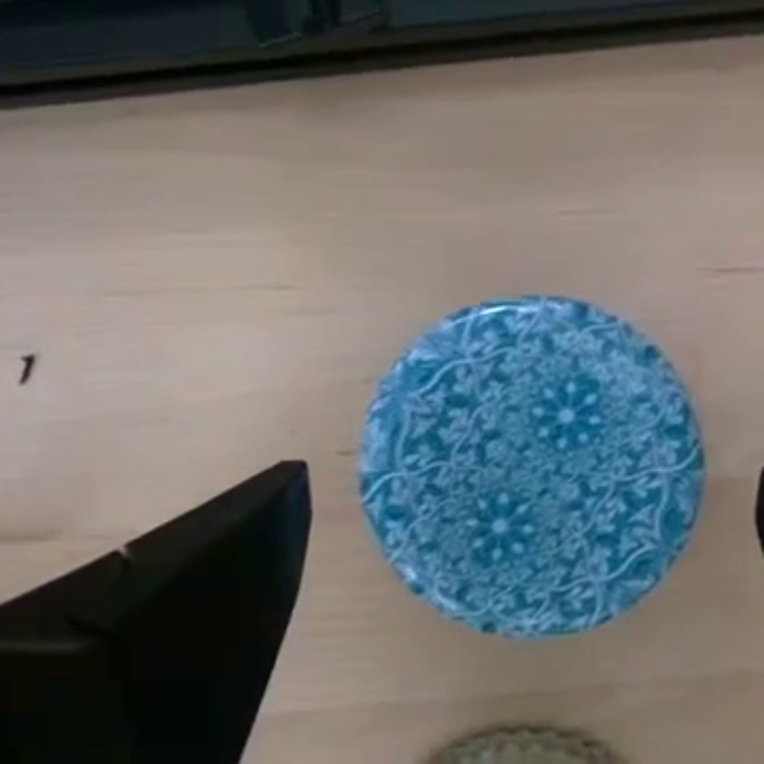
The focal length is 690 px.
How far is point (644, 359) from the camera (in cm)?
12.0
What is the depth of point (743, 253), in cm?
15.8
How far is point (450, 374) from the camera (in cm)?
12.0
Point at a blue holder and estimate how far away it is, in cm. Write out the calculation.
Pixel: (533, 465)
Edge pixels: (361, 466), (703, 466)
Span in pixels = 703 - 361 = 342 px
Real span ≈ 6.0 cm
Distance = focal length · real span / span in pixels = 690 · 6.0 / 342 = 12.1 cm
